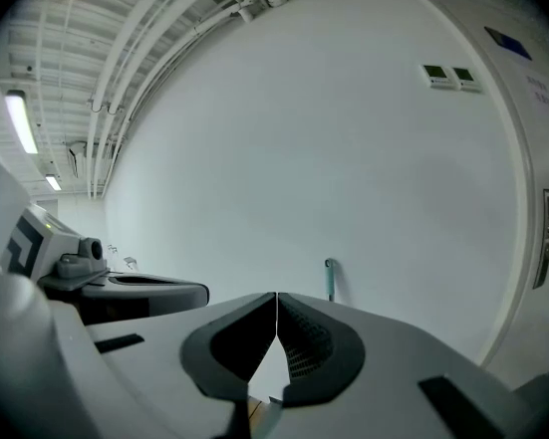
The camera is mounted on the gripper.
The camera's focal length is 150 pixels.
[request] Tell me how much more distant the point at (298, 147) is than the point at (396, 168).
[reply] 0.110 m.
[request] Which one's further back, the point at (419, 236) or the point at (239, 257)?
[reply] The point at (239, 257).
[request] distance camera the point at (370, 174)
[reply] 0.331 m.
